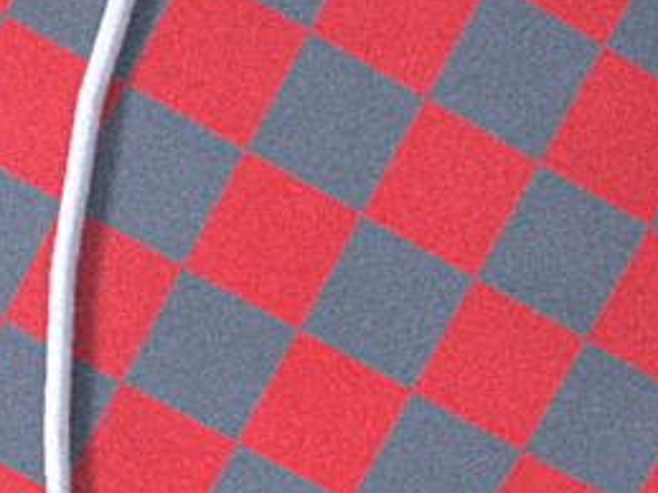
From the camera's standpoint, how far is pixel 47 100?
18.8 cm

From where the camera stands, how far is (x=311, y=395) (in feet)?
0.622

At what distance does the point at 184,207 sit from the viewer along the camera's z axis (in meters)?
0.189

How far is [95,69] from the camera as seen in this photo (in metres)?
0.184

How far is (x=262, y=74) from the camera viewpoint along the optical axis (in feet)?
0.621

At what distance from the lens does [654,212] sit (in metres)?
0.192

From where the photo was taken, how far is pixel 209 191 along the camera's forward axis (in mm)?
189

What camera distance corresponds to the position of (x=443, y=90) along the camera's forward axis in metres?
0.191
